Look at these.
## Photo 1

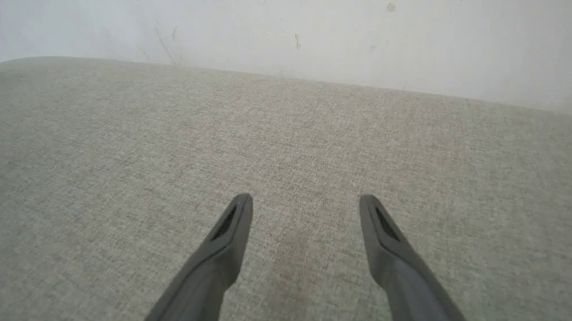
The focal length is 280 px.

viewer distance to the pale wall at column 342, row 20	14 inches
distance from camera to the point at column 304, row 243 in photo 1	5 inches
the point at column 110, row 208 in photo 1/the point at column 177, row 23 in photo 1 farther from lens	The point at column 177, row 23 in photo 1
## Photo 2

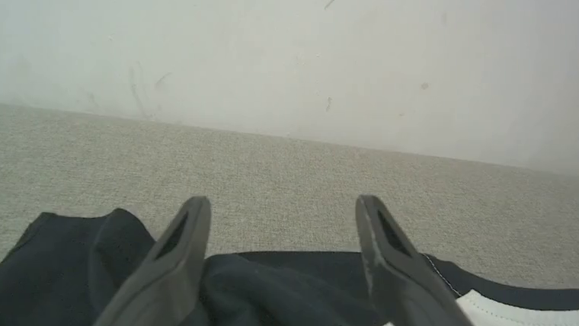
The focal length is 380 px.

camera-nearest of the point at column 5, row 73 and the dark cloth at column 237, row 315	The dark cloth at column 237, row 315
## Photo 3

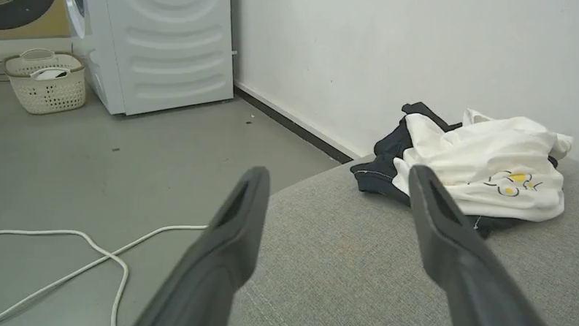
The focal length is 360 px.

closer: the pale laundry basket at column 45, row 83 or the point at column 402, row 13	The point at column 402, row 13
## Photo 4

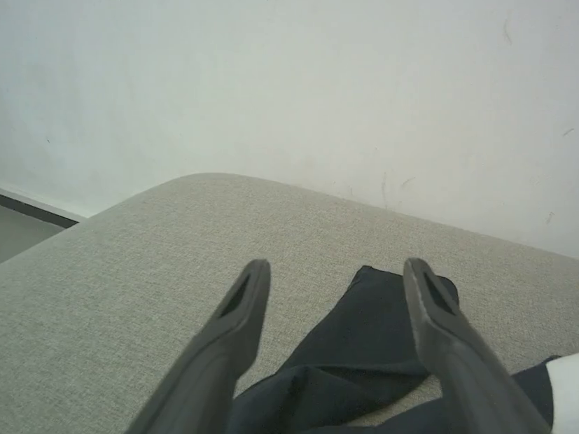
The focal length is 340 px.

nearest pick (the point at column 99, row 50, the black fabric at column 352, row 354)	The black fabric at column 352, row 354
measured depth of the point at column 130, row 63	28 inches
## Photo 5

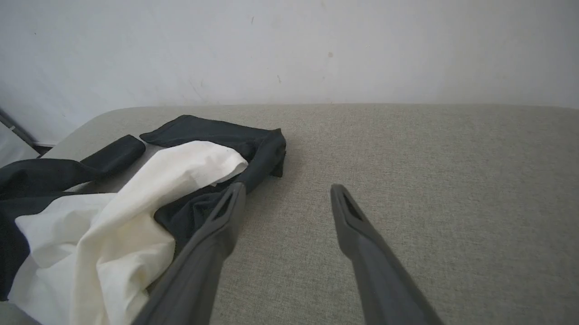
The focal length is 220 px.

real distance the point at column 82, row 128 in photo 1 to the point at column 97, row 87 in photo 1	4 inches
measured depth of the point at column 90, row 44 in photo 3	54 inches
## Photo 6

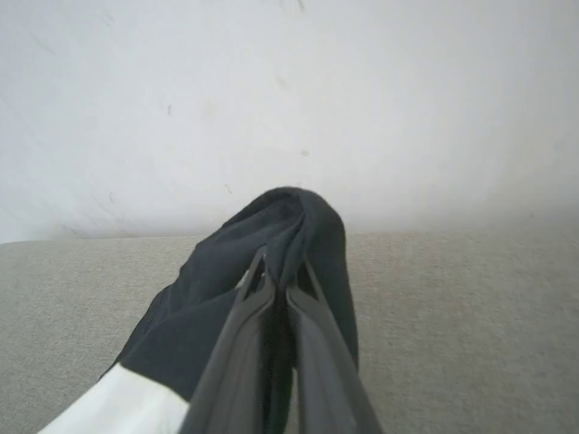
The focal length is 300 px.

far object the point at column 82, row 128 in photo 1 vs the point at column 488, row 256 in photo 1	The point at column 82, row 128 in photo 1
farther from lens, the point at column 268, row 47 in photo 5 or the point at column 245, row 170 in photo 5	The point at column 268, row 47 in photo 5
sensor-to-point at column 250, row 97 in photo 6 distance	13 inches
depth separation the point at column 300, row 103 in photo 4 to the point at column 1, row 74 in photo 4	13 inches
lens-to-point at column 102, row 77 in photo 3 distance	53 inches
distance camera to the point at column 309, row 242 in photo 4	14 inches
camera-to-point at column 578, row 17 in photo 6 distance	9 inches
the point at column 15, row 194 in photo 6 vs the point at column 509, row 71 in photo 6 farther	The point at column 15, row 194 in photo 6
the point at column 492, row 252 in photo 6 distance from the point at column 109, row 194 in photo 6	21 inches
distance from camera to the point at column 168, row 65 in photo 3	57 inches
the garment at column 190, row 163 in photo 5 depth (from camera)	9 inches
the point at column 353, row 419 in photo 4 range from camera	8 inches
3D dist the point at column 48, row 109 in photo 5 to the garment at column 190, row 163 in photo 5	51 inches
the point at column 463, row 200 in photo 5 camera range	8 inches
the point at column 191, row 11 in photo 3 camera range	55 inches
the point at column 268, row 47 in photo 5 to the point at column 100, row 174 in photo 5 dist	15 inches
